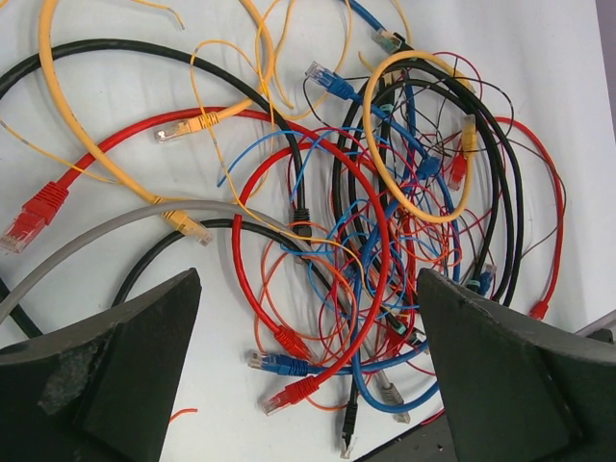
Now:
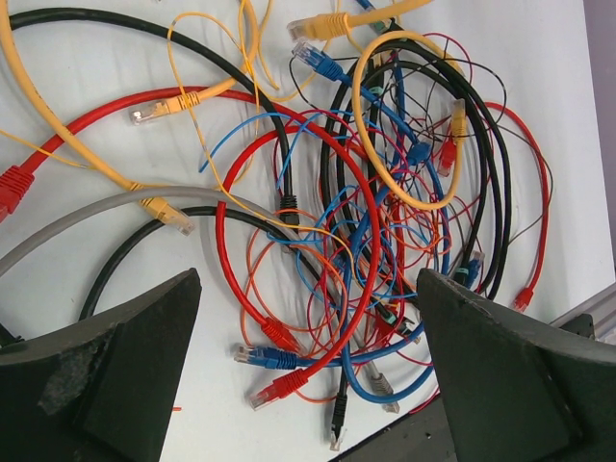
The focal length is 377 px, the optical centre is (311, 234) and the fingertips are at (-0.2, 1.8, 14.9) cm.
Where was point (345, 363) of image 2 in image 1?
[355, 371]
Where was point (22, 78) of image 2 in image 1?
[60, 102]
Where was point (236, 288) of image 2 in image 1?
[250, 296]
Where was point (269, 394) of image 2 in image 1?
[281, 399]
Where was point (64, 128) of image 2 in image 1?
[96, 147]
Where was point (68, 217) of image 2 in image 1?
[98, 228]
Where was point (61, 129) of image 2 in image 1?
[93, 148]
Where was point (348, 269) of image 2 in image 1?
[359, 279]
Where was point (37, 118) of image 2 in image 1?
[72, 138]
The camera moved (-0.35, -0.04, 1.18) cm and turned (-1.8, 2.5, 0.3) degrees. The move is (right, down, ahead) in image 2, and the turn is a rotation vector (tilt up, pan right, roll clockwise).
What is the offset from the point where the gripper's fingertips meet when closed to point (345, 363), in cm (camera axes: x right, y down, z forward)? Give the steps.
Match in image 1: (355, 371)
Lens distortion: small
Without the rotation = (355, 371) rotated by (1.8, -2.5, -0.3) degrees = (339, 357)
Shift in x = 339 − 345 = -6 px, too small to triangulate
Estimated depth ≈ 27.7 cm
Right of the camera = (x − centre x) × depth ÷ focal length = (345 − 311) × 27.7 ÷ 377 = 2.5 cm
Down from the camera = (y − centre y) × depth ÷ focal length = (363 − 234) × 27.7 ÷ 377 = 9.5 cm
From the fingertips = (right, down, depth) − fingertips = (2.5, 9.5, 27.7) − (-0.2, 1.8, 14.9) = (2.7, 7.7, 12.8) cm
Would closing now pinch that exact spot? no
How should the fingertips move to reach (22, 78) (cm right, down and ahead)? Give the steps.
Match in image 1: (60, 102)
Lens distortion: small
Without the rotation = (60, 102) rotated by (1.8, -2.5, -0.3) degrees = (32, 86)
Shift in x = 32 − 22 = 10 px
Pixels from centre = 32 − 311 = -279 px
Depth = (focal length × move right − pixels from centre × move ahead) ÷ shift = (377 × (-0.35) − (-279) × 1.18) ÷ 10 = (-131.95 − (-329.22)) ÷ 10 = 197.27 ÷ 10 = 19.7 cm
Right of the camera ≈ -15.3 cm
Down from the camera ≈ -8.2 cm
From the fingertips = (right, down, depth) − fingertips = (-15.3, -8.2, 19.7) − (-0.2, 1.8, 14.9) = (-15.1, -10.0, 4.8) cm
Would closing now pinch that exact spot? no
